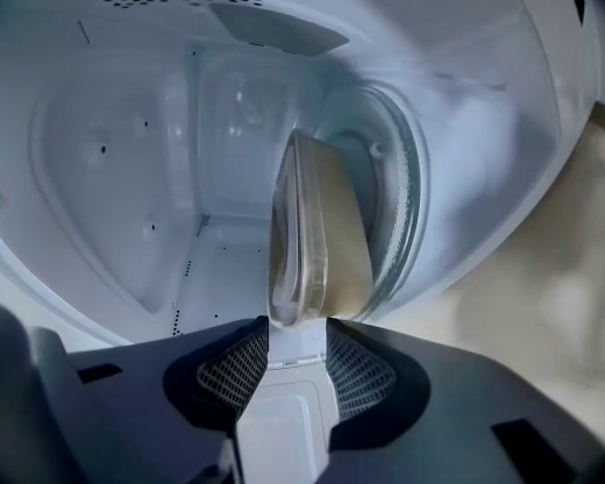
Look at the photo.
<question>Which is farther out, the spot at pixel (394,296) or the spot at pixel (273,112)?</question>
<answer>spot at pixel (273,112)</answer>
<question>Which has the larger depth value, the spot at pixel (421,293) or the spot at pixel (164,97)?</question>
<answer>spot at pixel (164,97)</answer>
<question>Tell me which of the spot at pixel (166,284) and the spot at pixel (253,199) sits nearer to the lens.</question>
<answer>spot at pixel (166,284)</answer>
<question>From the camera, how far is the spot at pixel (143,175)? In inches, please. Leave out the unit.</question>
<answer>5.5</answer>
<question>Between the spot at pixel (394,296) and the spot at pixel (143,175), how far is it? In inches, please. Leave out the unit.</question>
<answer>10.0</answer>
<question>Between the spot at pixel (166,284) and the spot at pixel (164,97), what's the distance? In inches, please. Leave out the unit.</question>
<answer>8.9</answer>
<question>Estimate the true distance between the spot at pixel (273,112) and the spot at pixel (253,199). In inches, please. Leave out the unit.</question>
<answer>6.3</answer>
